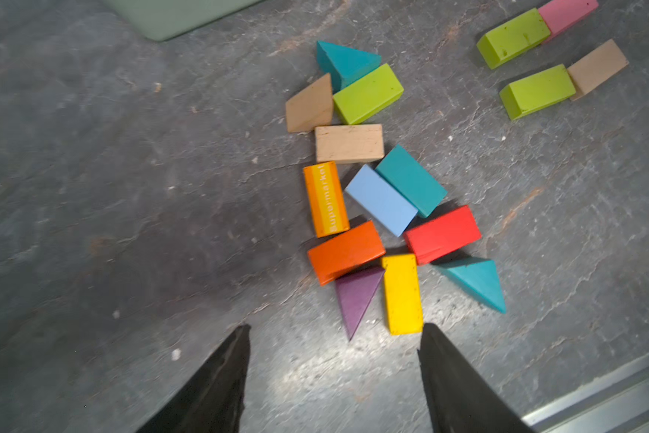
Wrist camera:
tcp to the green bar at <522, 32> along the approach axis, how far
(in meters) Moving straight along its axis, the tool tip reaches the level of the green bar at <522, 32> after 0.220 meters.
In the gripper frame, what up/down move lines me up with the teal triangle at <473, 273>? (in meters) The TCP, moving up or down in the tool frame to center on the teal triangle at <473, 273>, needs to go 0.048 meters down.
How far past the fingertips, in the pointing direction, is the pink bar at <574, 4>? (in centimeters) The gripper's remaining advance to be level with the pink bar at <574, 4> is 23.9 centimeters.
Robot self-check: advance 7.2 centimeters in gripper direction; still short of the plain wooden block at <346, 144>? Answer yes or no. Yes.
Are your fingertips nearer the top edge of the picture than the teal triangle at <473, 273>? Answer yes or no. No.
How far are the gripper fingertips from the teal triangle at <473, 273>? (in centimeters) The separation between the fingertips and the teal triangle at <473, 273> measures 15.1 centimeters.
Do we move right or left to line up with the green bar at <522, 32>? With respect to the fingers, the green bar at <522, 32> is located on the right.
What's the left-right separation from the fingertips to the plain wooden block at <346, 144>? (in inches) To line the gripper up with the plain wooden block at <346, 144>, it needs to move 0.5 inches right.
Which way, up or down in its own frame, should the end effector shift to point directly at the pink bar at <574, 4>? In the gripper's own frame, pointing straight at the pink bar at <574, 4> requires the gripper to move up.
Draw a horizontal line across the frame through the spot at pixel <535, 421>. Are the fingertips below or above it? The fingertips appear above the spot at pixel <535, 421> in the frame.
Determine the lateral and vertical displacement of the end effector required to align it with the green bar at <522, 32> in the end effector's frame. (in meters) The sideways and vertical offset from the gripper's axis to the green bar at <522, 32> is 0.182 meters right and 0.116 meters up.
